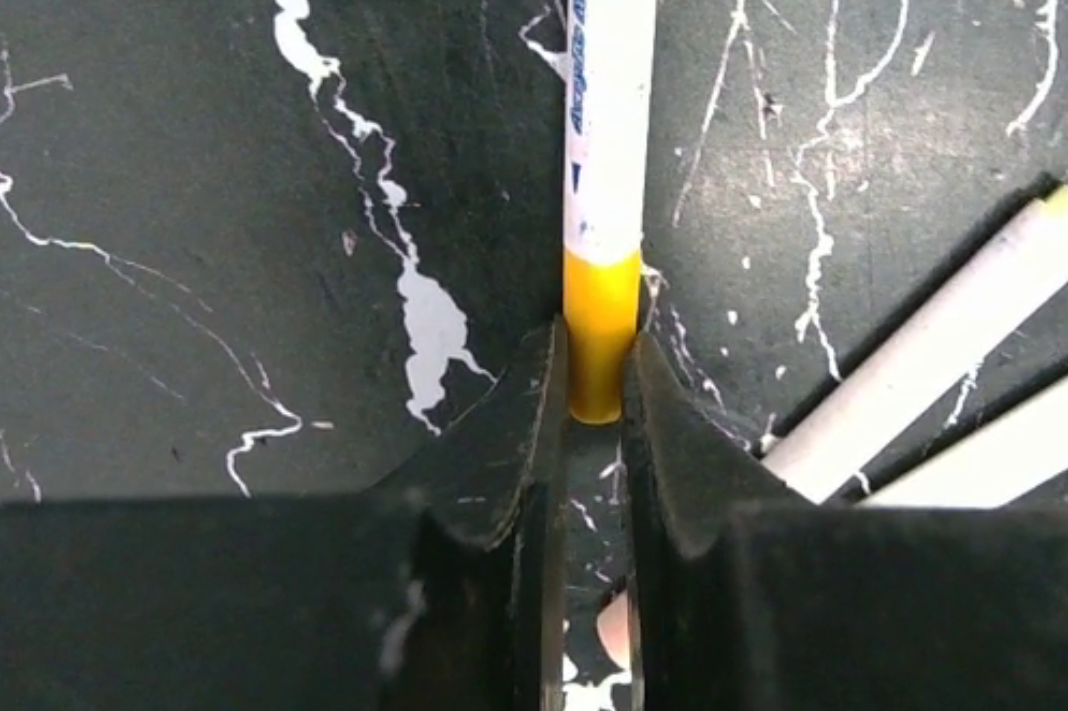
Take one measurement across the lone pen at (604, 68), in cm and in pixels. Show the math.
Actual size ≈ 1.3 cm
Edges: (568, 67), (651, 71)
Apparent size = sqrt((651 - 568)^2 + (71 - 67)^2) = 83 px
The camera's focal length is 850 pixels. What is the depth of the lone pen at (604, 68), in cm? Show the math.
Distance = focal length * actual size / apparent size = 850 * 1.3 / 83 = 13.3 cm
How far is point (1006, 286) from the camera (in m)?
0.14
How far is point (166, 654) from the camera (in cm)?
3.0
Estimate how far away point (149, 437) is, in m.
0.15
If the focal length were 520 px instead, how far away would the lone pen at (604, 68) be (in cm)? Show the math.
Distance = focal length * actual size / apparent size = 520 * 1.3 / 83 = 8.1 cm
